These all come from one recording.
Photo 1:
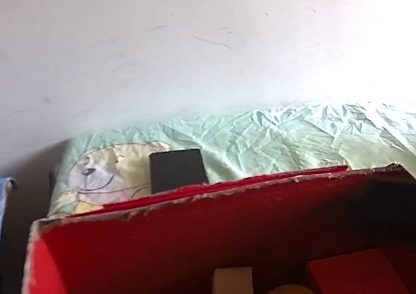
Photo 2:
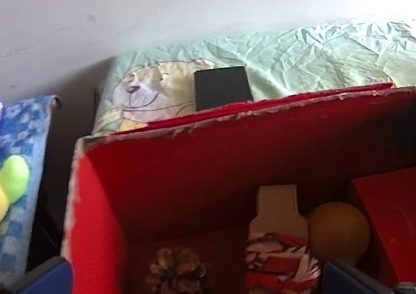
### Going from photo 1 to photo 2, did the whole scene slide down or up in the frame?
up

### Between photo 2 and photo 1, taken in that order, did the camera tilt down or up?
up

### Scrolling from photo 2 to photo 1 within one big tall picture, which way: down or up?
up

